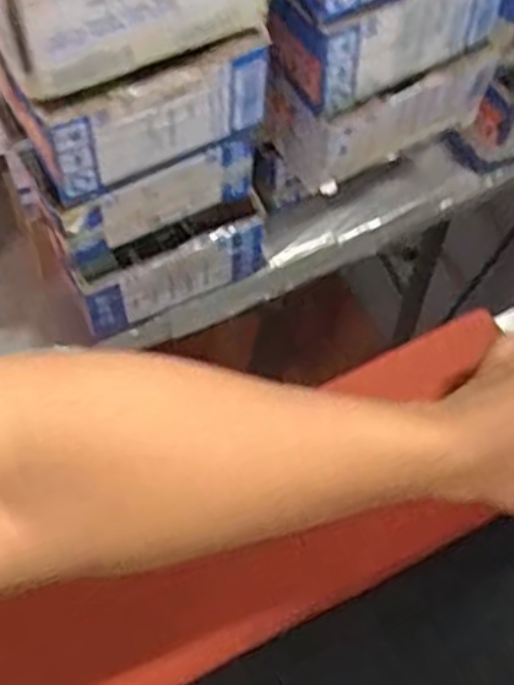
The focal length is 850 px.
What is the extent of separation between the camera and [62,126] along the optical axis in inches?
19.57

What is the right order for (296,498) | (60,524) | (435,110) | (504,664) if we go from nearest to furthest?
(60,524) → (296,498) → (504,664) → (435,110)

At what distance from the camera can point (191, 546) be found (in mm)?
336

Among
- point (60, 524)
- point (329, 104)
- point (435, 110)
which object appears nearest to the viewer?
point (60, 524)

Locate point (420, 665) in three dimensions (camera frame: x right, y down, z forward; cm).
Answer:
(8.8, 17.4, 45.8)

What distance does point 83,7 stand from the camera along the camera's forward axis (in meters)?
0.446

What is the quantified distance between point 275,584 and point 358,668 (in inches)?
2.48

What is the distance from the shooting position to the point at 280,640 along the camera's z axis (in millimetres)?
455

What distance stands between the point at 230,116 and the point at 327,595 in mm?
312

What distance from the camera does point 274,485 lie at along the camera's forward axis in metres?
0.343

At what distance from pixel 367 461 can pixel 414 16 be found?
0.341 metres

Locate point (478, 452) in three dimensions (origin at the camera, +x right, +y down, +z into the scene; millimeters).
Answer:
(104, 52, 404)

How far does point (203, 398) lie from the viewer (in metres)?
0.327

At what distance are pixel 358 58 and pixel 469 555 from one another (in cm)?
32.9

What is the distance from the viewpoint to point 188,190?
62.4cm

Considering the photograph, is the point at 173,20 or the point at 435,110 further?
the point at 435,110

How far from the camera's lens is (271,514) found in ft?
1.148

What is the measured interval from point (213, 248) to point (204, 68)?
0.167m

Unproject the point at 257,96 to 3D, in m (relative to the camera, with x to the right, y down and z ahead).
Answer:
(0.000, -0.161, 0.568)

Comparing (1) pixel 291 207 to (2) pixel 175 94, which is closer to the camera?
(2) pixel 175 94

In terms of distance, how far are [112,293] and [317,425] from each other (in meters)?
0.321

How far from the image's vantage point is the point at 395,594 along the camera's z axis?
1.523ft
